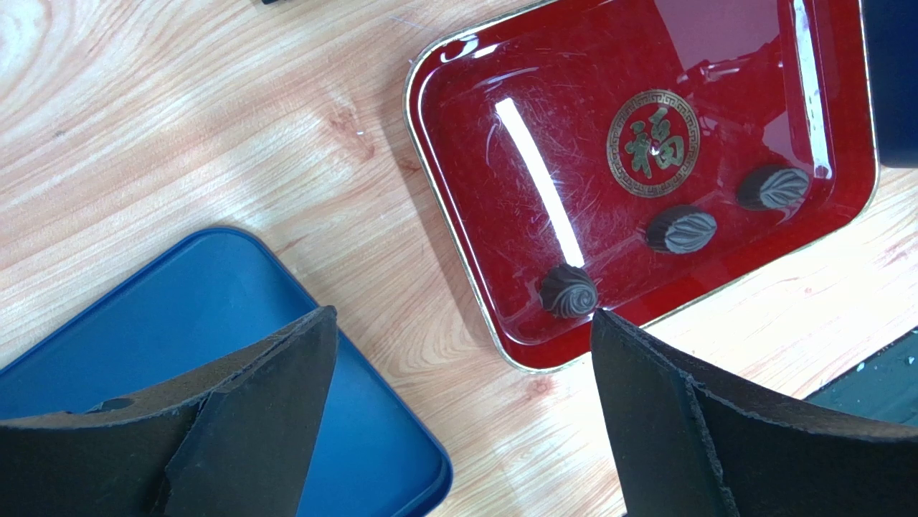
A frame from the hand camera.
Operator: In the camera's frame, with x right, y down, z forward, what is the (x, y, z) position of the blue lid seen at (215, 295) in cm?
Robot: -11.6, 1.5, 21.5
